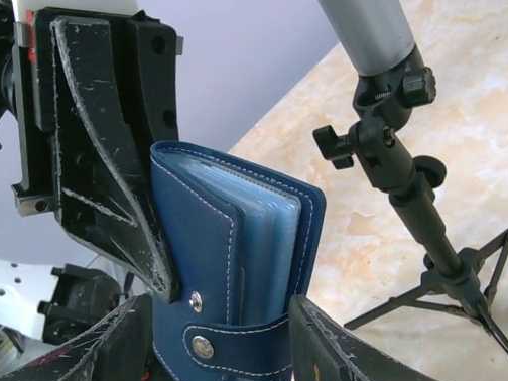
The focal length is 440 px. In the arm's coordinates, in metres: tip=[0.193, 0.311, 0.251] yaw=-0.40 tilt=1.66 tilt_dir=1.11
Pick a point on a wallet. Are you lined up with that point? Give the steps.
Wallet: at (240, 212)
Spot straight below the gripper: (232, 317)
Offset right in the picture ≈ 0.024 m
Offset up in the picture ≈ 0.013 m
Picture right, in the arm's axes = (cos(yaw), sin(yaw)) = (cos(-0.40), sin(-0.40)) = (0.921, -0.389)
Picture up, in the arm's axes = (-sin(yaw), cos(yaw)) = (0.389, 0.921)
Move = offset right × picture right + offset up × picture up = 0.024 × (0.921, -0.389) + 0.013 × (0.389, 0.921) = (0.027, 0.003) m
Target = tip + move = (0.193, 0.311) + (0.027, 0.003) = (0.220, 0.314) m
Distance to move = √(0.027² + 0.003²) = 0.027 m
Lined up (within 0.02 m)? 0.027 ≥ 0.02, so no
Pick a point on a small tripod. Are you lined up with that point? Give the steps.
Small tripod: at (403, 175)
Spot straight below the gripper: (232, 317)
Offset right in the picture ≈ 0.069 m
Offset up in the picture ≈ 0.084 m
Picture right, in the arm's axes = (cos(yaw), sin(yaw)) = (cos(-0.40), sin(-0.40)) = (0.921, -0.389)
Picture up, in the arm's axes = (-sin(yaw), cos(yaw)) = (0.389, 0.921)
Move = offset right × picture right + offset up × picture up = 0.069 × (0.921, -0.389) + 0.084 × (0.389, 0.921) = (0.096, 0.051) m
Target = tip + move = (0.193, 0.311) + (0.096, 0.051) = (0.289, 0.362) m
Distance to move = √(0.096² + 0.051²) = 0.109 m
Lined up (within 0.02 m)? 0.109 ≥ 0.02, so no
